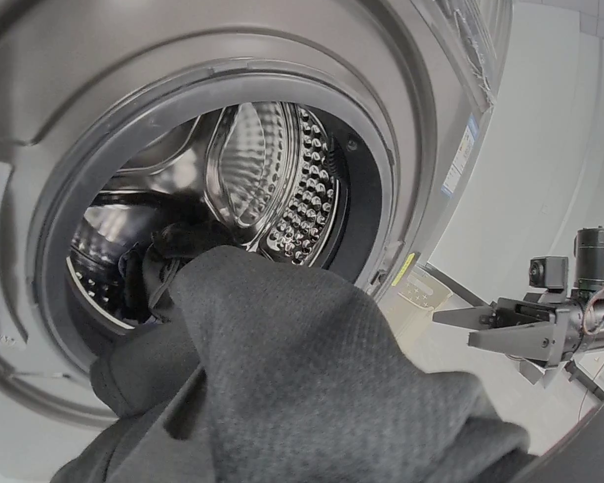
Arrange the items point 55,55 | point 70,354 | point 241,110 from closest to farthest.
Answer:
point 55,55 → point 70,354 → point 241,110

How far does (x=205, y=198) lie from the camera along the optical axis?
428mm

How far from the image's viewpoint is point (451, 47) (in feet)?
0.631

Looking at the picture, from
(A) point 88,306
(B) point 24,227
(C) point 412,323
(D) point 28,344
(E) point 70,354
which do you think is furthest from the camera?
(C) point 412,323

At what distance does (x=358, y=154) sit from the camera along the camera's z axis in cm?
21.9

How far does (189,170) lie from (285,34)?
32.3cm

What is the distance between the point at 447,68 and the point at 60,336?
1.269ft

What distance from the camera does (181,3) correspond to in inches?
2.94

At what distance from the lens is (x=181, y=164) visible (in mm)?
367

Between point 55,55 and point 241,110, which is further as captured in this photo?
point 241,110

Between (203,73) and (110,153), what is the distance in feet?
0.189

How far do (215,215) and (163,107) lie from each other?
38.4 cm

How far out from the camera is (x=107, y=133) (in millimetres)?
84

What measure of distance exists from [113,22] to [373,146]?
0.612 feet

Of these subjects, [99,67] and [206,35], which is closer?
[99,67]

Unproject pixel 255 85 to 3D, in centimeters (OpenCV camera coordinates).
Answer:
(-2.1, -7.9, 11.4)

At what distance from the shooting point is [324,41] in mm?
129

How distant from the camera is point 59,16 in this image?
0.046 metres

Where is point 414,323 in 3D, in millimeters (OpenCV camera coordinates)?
(296, 215, 653)

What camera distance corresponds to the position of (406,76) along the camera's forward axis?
0.183 m

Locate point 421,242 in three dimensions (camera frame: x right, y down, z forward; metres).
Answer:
(0.174, 0.005, 0.369)

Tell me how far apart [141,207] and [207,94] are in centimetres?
34.5

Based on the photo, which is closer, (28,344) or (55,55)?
(55,55)
